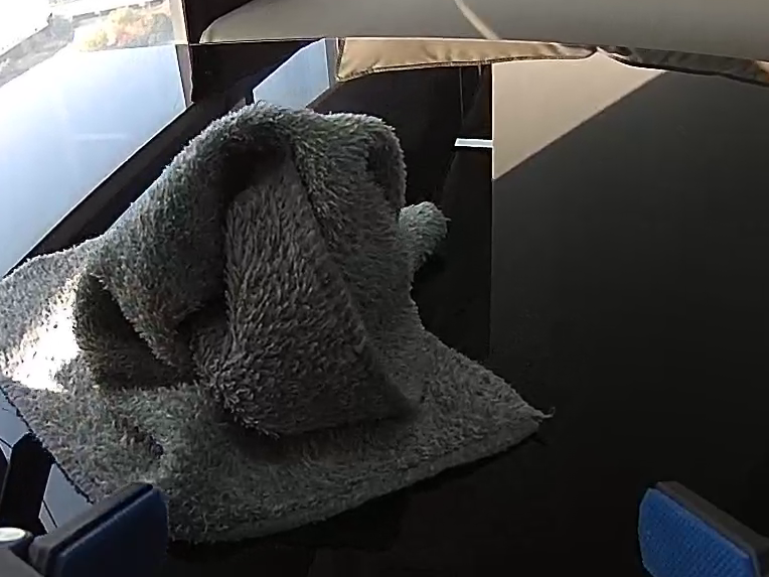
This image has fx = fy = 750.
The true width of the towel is 96 millimetres.
